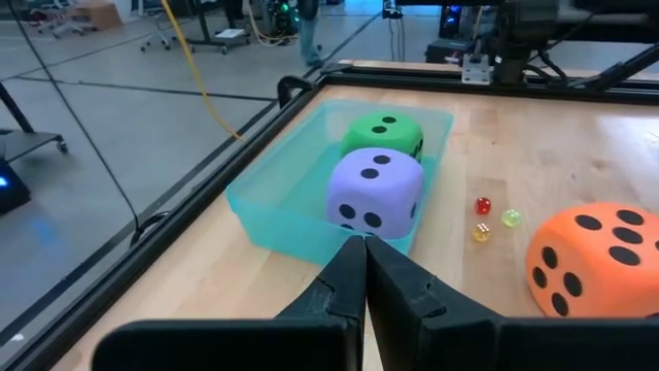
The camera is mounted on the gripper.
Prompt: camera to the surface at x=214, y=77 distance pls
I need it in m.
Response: 3.295 meters.

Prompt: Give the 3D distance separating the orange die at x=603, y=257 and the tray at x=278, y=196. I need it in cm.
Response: 30.8 centimeters.

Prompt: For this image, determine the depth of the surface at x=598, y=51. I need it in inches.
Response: 32.0 inches.

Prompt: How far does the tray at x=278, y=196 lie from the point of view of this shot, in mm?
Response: 402 millimeters.

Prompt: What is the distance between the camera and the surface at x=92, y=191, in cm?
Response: 193.0 centimeters.

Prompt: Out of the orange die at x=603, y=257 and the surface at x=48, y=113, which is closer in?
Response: The orange die at x=603, y=257.

